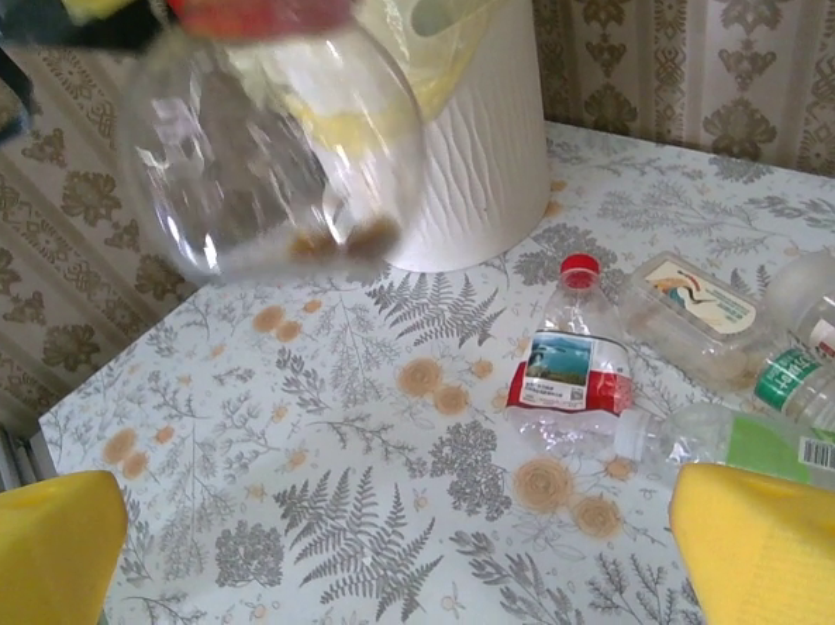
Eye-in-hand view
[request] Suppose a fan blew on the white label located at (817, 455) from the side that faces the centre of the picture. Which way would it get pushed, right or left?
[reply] Right.
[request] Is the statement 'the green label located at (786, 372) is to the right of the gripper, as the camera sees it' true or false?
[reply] True.
